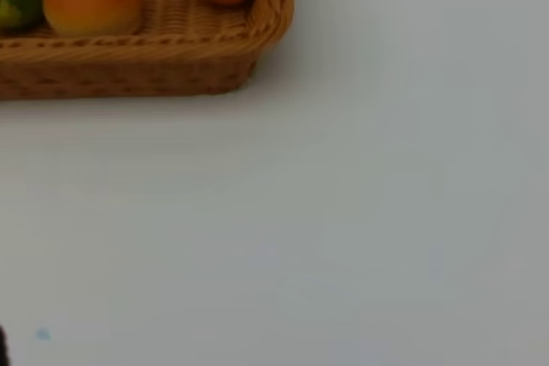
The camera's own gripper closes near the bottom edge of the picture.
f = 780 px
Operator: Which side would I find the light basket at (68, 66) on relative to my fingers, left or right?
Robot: Easy: left.
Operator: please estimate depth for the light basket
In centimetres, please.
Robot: That's 50.4 cm.
